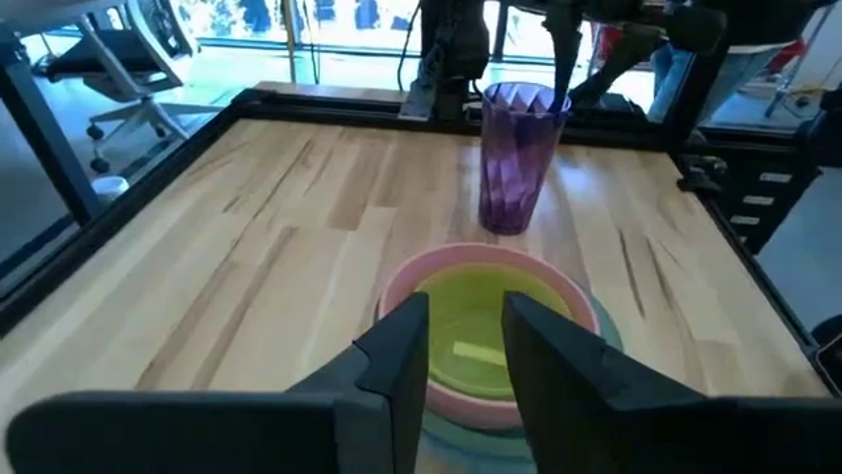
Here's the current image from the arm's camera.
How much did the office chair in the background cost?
The price of the chair cannot be determined from this photo.
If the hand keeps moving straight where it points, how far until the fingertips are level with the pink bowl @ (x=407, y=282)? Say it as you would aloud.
Eight inches
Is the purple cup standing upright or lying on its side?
Standing upright
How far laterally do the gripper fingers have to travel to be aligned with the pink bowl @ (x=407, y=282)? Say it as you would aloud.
One inch to the left
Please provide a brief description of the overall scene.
A wooden tabletop with a dark frame holds a purple cup and a nested set of colourful dishes, viewed from behind a pair of dark gripper fingers. Robotic equipment is visible at the far edge of the table. Beyond it are an office chair, a person in jeans and large, bright windows.
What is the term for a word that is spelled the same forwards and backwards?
Such a word is called a palindrome.
